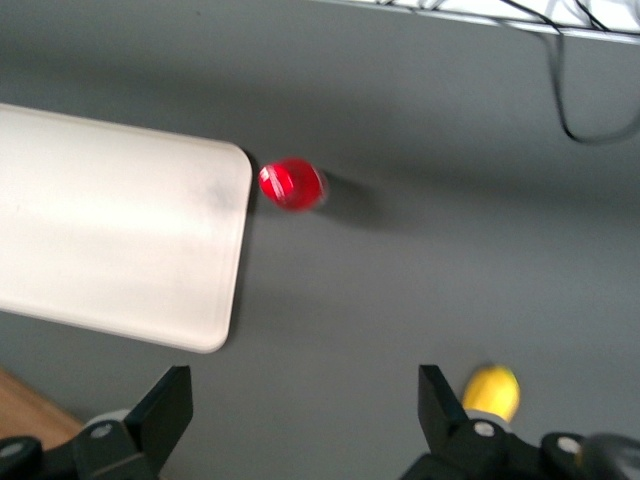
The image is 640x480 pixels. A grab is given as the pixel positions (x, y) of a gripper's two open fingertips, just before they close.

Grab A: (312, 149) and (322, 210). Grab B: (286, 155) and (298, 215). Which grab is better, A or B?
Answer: B

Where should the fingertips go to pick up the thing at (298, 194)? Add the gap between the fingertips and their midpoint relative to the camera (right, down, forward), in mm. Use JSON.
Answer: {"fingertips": [[286, 220], [300, 153]], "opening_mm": 58, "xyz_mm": [-27, -46, 332]}

